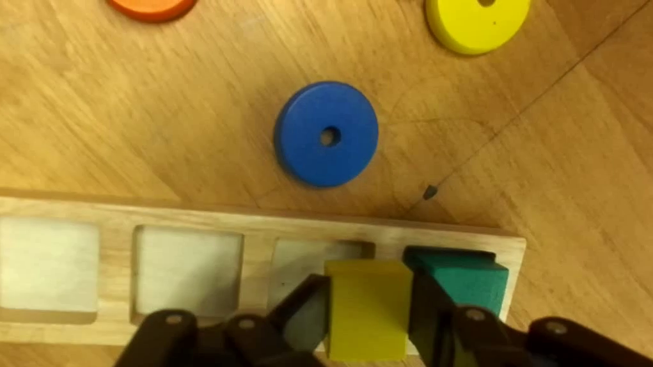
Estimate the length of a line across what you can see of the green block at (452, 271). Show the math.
Real span ~ 3.9 cm
Endpoints: (406, 257), (506, 288)
Span in pixels = sqrt((506 - 406)**2 + (288 - 257)**2) = 105 px
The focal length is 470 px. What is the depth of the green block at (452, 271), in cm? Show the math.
Distance = focal length * real span / span in pixels = 470 * 3.9 / 105 = 17.5 cm
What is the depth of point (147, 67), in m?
0.163
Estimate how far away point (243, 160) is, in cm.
17.6
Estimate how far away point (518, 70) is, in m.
0.182
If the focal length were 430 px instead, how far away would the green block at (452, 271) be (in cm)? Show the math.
Distance = focal length * real span / span in pixels = 430 * 3.9 / 105 = 16.0 cm
